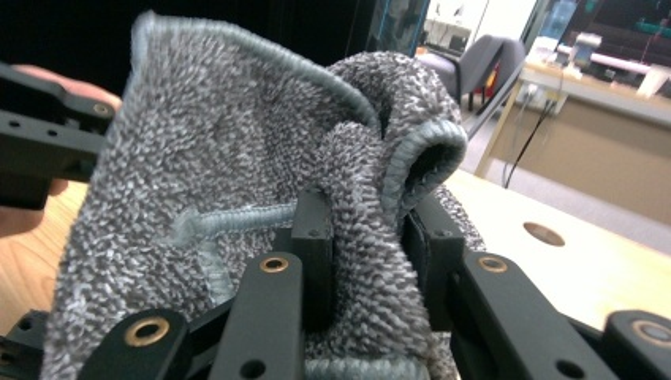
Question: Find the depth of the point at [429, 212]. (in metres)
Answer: Around 0.082 metres.

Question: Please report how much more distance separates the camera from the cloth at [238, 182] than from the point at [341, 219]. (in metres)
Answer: Around 0.024 metres.

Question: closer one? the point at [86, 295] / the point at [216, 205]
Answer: The point at [86, 295].

